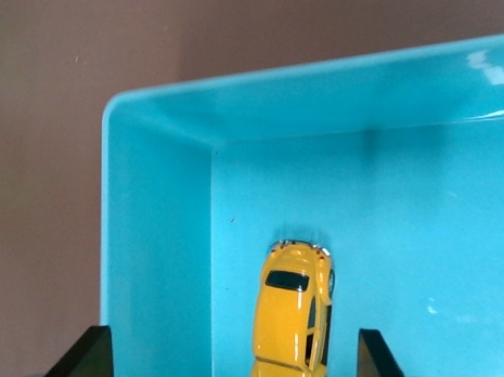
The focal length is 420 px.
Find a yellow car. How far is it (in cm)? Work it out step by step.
Location: (293, 306)
Endpoints: (253, 324), (328, 330)
Apparent size = sqrt((328 - 253)**2 + (330 - 324)**2) = 75 px
Actual size ~ 4.6 cm
Depth = focal length * actual size / apparent size = 420 * 4.6 / 75 = 25.8 cm
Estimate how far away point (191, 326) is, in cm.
27.7
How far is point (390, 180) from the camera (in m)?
0.255
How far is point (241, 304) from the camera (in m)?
0.290
